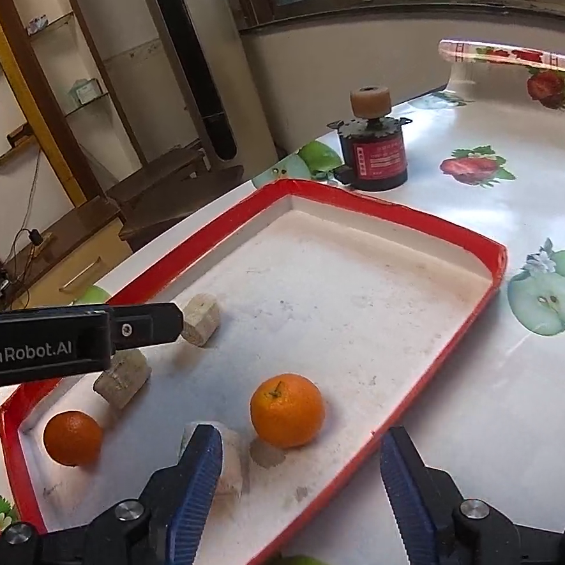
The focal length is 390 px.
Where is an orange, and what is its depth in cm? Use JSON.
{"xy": [286, 408], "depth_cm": 17.2}
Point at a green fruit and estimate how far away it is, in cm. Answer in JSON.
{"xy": [548, 304], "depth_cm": 20.5}
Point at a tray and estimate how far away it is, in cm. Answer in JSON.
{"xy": [353, 293], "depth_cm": 24.7}
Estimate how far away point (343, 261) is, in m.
0.27
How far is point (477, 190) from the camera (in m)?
0.30
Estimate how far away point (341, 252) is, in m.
0.28
